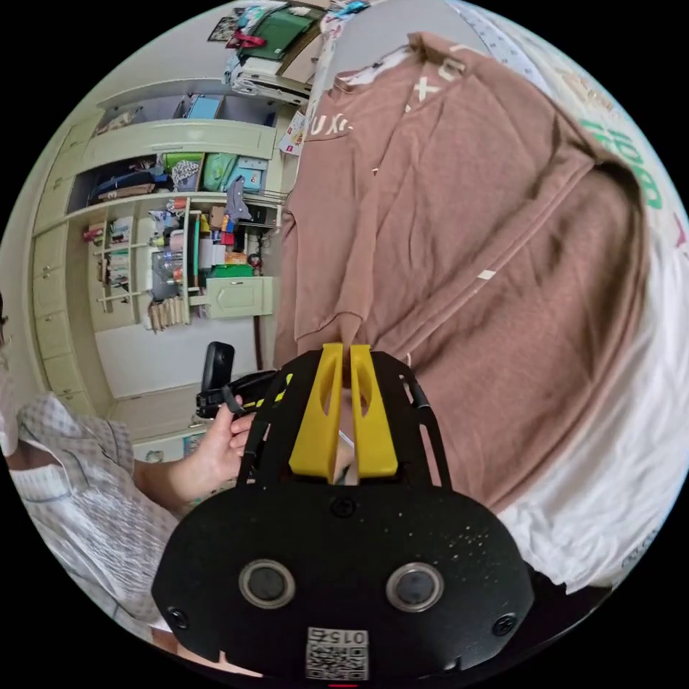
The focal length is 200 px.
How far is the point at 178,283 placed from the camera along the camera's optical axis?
1886 millimetres

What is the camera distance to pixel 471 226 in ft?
0.582

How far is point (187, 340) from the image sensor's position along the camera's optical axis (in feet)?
7.913

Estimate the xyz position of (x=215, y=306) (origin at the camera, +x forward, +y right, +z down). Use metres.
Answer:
(2.173, -1.582, -0.477)

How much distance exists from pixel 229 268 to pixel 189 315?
804mm

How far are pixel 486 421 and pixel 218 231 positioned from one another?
121.98 inches

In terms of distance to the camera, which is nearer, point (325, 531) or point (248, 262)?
point (325, 531)

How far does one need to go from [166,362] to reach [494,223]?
3.514 metres

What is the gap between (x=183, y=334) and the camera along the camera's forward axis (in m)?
2.342

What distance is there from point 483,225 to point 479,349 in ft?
0.460

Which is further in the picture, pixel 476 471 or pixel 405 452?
pixel 476 471

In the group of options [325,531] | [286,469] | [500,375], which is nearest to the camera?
[325,531]

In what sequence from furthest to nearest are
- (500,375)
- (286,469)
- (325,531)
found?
(500,375) > (286,469) > (325,531)

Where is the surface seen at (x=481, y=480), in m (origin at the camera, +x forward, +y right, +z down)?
(0.205, 0.192, 0.188)

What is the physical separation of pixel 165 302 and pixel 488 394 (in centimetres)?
277.1

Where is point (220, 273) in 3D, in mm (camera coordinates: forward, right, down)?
(2254, -1614, -928)

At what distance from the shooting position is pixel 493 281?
177mm

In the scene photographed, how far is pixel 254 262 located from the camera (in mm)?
2671

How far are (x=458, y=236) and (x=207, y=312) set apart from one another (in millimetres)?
2747

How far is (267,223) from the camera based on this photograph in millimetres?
2125

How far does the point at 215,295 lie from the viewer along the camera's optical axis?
212.5cm

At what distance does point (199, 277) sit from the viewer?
2.101 metres

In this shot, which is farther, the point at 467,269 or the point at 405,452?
the point at 467,269
